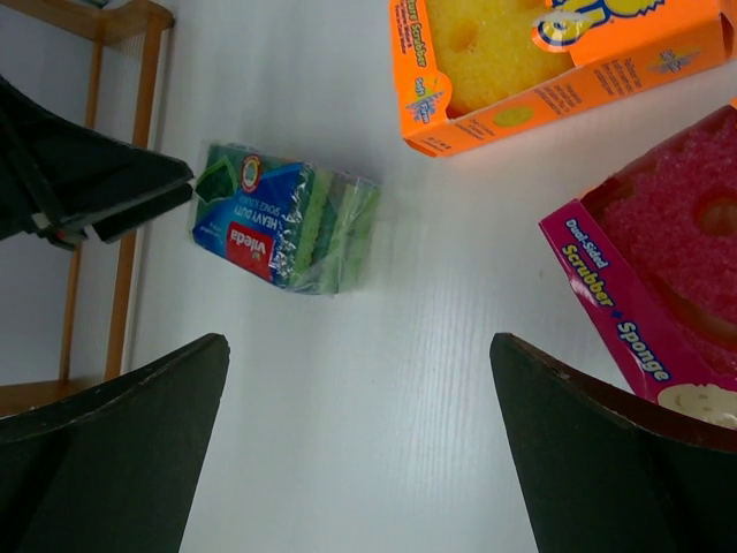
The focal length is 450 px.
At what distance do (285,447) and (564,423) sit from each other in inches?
11.36

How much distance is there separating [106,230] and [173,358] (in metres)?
0.27

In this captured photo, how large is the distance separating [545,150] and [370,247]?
12.1 centimetres

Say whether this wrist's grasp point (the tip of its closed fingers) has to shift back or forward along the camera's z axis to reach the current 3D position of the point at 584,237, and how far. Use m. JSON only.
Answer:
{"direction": "forward", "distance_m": 0.023}

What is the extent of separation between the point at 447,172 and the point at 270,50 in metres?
0.22

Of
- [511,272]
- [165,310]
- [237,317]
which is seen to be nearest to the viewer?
[511,272]

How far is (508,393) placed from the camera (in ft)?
0.44

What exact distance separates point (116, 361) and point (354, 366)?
35.7 cm

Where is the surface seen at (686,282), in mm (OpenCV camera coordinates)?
(109, 1, 152)

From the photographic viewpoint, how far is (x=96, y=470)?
8.0 centimetres

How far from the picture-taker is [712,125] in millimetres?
149

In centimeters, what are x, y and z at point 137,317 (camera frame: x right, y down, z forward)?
(-27.0, 4.3, 52.4)

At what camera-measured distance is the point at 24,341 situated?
648 millimetres

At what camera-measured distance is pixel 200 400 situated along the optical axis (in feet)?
0.42

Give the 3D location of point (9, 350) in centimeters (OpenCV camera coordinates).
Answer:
(-52.4, 10.3, 65.2)

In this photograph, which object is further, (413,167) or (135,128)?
(135,128)

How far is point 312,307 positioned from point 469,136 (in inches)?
6.48

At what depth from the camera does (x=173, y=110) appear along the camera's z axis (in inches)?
19.16

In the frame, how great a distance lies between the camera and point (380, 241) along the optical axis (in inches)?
11.50

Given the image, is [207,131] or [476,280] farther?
[207,131]

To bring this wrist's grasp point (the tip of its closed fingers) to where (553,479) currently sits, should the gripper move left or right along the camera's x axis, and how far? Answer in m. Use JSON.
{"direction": "right", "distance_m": 0.045}

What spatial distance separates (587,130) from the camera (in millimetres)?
212

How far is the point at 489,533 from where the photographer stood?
23.5 centimetres

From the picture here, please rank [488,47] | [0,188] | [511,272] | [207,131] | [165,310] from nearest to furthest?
[488,47] → [511,272] → [0,188] → [207,131] → [165,310]

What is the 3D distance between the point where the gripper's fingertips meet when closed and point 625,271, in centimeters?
10.0

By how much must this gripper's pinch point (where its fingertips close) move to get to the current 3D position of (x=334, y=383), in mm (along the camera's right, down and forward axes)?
(-20, 51, 165)

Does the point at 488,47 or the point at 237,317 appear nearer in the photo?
the point at 488,47
